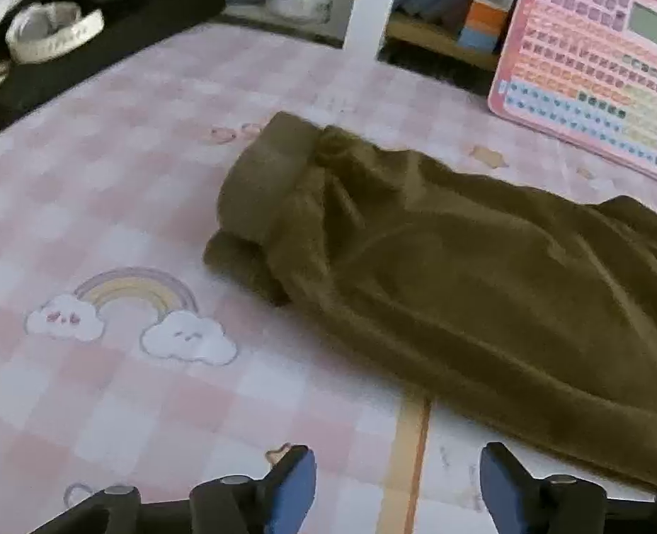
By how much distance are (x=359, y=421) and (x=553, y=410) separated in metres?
0.087

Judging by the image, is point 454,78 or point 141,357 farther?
point 454,78

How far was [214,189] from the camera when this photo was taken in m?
0.325

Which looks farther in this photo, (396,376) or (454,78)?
(454,78)

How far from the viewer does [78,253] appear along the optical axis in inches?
10.39

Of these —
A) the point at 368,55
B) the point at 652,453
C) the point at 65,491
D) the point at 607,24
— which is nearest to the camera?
the point at 65,491

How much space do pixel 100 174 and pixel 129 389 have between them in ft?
0.554

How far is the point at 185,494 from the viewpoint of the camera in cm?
17.9

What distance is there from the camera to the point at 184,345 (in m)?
0.232

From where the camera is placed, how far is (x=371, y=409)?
223 millimetres

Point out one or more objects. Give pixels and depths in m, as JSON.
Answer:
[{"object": "pink keyboard toy", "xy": [624, 66], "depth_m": 0.480}, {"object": "pink checked table cover", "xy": [9, 377], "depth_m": 0.200}]

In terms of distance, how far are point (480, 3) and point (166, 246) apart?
0.440m

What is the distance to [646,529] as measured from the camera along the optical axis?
0.243 ft

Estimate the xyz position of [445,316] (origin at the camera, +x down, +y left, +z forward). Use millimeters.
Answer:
(23, -54, 242)

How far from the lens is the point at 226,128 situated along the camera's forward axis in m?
0.386

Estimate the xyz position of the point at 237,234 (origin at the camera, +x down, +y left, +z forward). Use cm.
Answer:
(-1.5, 4.2, 24.0)

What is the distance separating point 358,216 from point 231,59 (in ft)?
1.089

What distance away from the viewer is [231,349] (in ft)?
0.770
